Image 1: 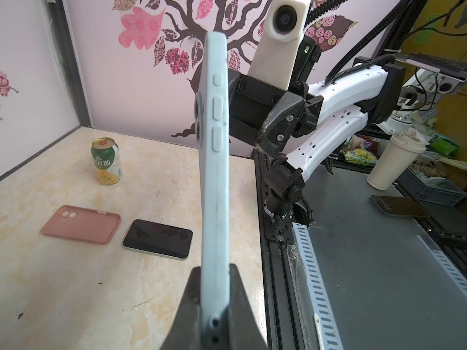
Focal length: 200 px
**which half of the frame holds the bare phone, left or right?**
Left

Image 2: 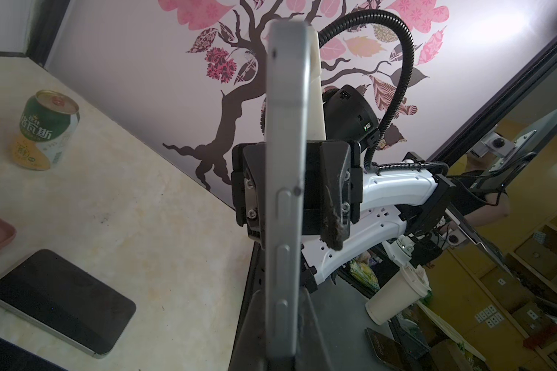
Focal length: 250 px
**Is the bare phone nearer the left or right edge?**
Right

